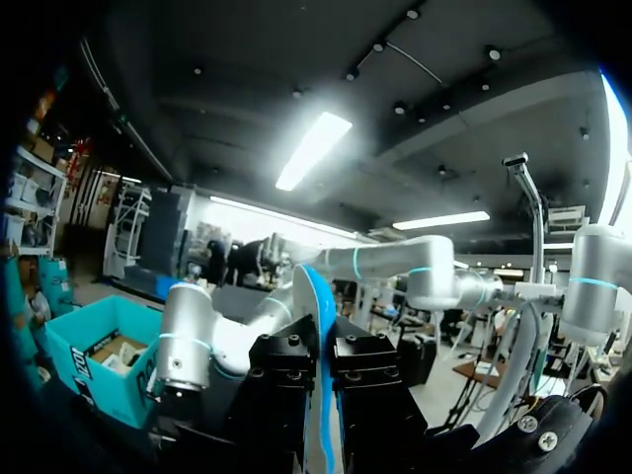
Could you tell me how far apart the surface at <196, 233> and the surface at <287, 222> really are? Answer in a sentence. The distance is about 2.26 meters.
I'd like the distance from the camera to the surface at <196, 233>. Tell me briefly. 4.26 meters.
Let me know the depth of the surface at <207, 378>. Answer in a sentence. The surface at <207, 378> sits about 0.25 meters away.
What distance separates the surface at <287, 222> from the camera? Tell me briefly. Roughly 4.95 meters.
does the camera sit more than 0.2 meters from the surface at <237, 366>
Yes or no? Yes.
Along the viewing direction, how far away is the surface at <362, 323>? Tell me briefly. Roughly 2.10 meters.
Could you estimate how far the surface at <281, 102> is from the camera? Tell me briefly. Looks like 2.08 meters.
